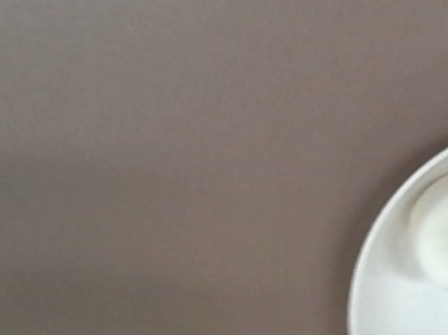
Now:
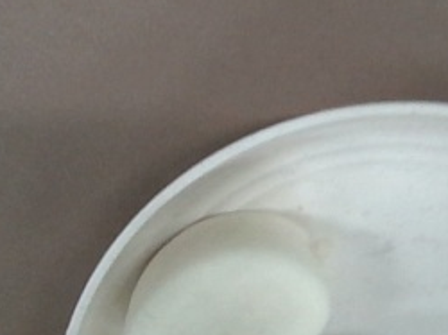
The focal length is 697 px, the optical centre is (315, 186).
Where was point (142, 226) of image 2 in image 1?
[444, 161]
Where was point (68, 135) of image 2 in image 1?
[396, 106]
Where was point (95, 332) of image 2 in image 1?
[395, 219]
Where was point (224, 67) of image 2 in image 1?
out of view
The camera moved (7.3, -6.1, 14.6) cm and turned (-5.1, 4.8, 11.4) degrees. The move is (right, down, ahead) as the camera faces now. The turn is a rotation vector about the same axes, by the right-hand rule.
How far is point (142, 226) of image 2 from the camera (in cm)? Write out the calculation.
Same point in image 1: (444, 161)
Lens distortion: small
Corrected for the turn = (444, 161) rotated by (5.1, -4.8, -11.4) degrees = (372, 80)
Parallax in x = 372 − 142 = 230 px
Pixels from centre = 372 − 315 = 57 px
Depth = (focal length × move right − pixels from centre × move ahead) ÷ parallax = (697 × 7.3 − 57 × 14.6) ÷ 230 = (5088.1 − 832.2) ÷ 230 = 4255.9 ÷ 230 = 18.5 cm
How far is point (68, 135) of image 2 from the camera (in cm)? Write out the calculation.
Same point in image 1: (396, 106)
Lens distortion: small
Corrected for the turn = (396, 106) rotated by (5.1, -4.8, -11.4) degrees = (315, 34)
Parallax in x = 315 − 68 = 247 px
Pixels from centre = 315 − 315 = 0 px
Depth = (focal length × move right − pixels from centre × move ahead) ÷ parallax = (697 × 7.3 − 0 × 14.6) ÷ 247 = (5088.1 − 0) ÷ 247 = 5088.1 ÷ 247 = 20.6 cm
